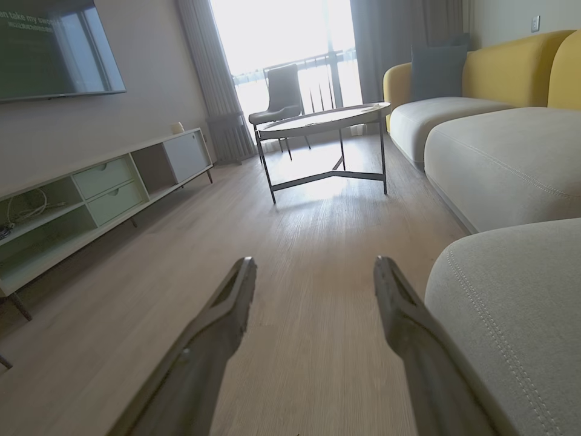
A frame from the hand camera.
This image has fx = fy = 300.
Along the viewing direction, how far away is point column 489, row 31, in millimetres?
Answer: 2518
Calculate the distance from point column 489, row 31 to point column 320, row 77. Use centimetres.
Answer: 180.0
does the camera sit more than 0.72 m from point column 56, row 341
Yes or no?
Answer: yes
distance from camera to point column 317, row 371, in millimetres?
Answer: 713
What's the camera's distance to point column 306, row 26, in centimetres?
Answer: 340.2
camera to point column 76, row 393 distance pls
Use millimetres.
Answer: 853
